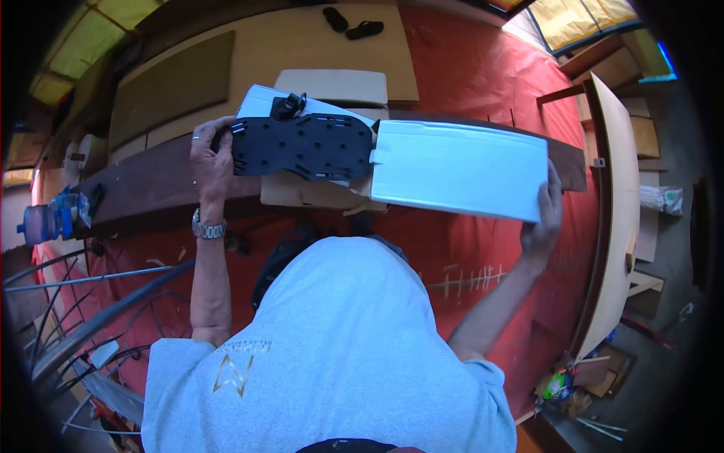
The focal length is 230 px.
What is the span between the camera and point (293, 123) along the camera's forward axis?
1.249ft

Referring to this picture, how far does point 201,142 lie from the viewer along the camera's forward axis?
274 millimetres

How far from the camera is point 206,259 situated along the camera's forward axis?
0.33 metres

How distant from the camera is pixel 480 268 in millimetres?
1600

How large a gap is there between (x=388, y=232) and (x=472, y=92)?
4.263 ft

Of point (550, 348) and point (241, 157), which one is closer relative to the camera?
point (241, 157)

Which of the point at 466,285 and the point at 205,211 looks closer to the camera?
the point at 205,211

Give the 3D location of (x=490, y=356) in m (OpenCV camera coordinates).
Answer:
(1.357, 1.255, 1.756)

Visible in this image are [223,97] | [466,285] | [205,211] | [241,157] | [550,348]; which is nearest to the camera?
[205,211]

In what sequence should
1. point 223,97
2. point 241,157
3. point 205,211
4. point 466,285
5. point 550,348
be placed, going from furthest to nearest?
point 550,348 → point 466,285 → point 223,97 → point 241,157 → point 205,211

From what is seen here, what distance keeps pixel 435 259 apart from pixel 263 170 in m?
1.41

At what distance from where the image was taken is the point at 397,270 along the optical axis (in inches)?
15.02

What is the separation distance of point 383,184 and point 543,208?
286 millimetres

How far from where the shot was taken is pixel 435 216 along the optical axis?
1.46m

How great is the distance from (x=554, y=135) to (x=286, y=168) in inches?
94.96

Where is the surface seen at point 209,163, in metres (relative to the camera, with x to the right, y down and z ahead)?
(-0.216, -0.099, 0.285)

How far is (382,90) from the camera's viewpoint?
1.555ft

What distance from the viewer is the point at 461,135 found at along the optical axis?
341 mm

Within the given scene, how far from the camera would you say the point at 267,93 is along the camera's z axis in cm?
40.4

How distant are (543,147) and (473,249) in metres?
1.42

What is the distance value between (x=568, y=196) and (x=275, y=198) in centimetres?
260.5

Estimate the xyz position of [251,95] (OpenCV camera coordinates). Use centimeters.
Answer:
(-22.3, -29.0, 40.3)
